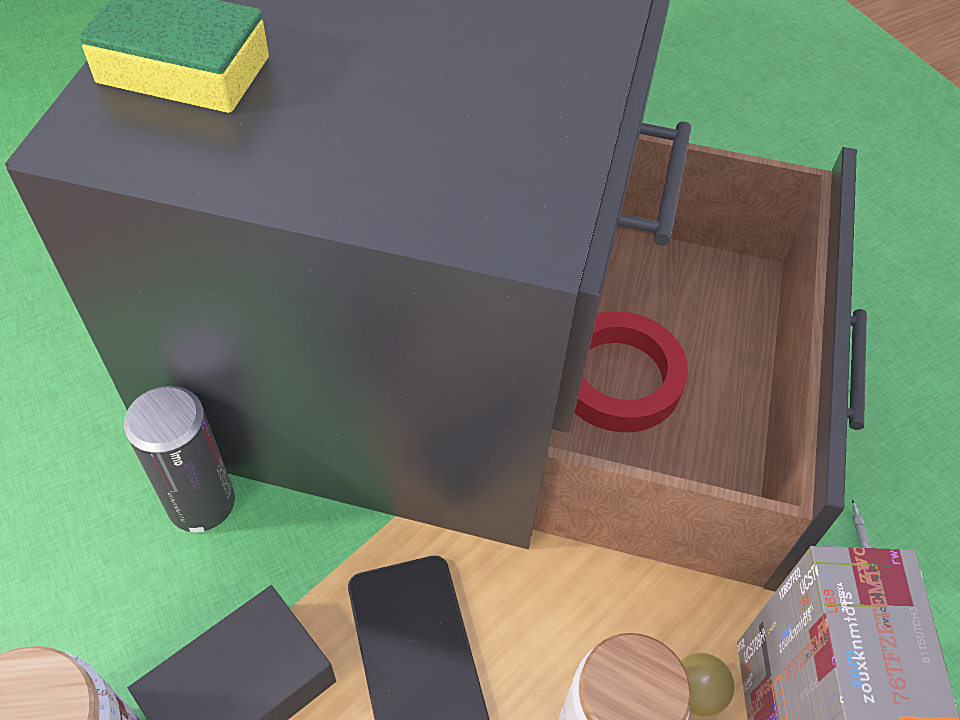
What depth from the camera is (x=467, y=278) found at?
0.498m

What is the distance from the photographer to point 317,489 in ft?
2.471

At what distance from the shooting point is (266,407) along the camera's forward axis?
2.186ft

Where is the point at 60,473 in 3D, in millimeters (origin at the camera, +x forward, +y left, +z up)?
(768, 339, -92)

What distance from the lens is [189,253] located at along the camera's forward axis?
1.782 feet

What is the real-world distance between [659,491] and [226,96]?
1.231 feet

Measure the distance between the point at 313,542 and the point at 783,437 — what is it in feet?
1.227

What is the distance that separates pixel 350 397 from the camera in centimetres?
62.6

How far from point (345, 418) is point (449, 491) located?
10.2 centimetres

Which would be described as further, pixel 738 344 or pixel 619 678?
pixel 738 344

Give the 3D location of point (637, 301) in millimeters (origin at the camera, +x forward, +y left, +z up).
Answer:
(879, -146, 54)

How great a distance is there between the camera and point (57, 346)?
840 mm

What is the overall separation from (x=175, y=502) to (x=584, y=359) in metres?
0.337

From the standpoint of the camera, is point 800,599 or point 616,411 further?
point 616,411

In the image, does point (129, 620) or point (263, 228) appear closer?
point (263, 228)

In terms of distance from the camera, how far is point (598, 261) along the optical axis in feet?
1.684

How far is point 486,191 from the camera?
527mm
